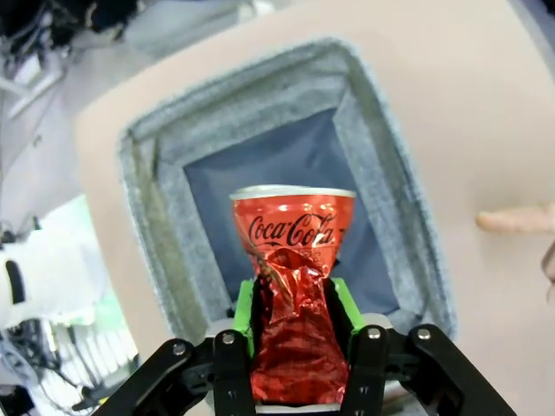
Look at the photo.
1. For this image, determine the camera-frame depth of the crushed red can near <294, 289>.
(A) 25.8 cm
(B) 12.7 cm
(B) 12.7 cm
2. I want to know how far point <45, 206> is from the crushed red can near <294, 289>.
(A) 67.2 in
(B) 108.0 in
(A) 67.2 in
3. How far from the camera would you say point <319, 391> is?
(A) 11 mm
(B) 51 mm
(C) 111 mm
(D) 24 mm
(C) 111 mm
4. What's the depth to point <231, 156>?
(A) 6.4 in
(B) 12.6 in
(B) 12.6 in
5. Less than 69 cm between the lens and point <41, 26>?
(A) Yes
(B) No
(B) No
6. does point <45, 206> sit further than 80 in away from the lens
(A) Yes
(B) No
(B) No
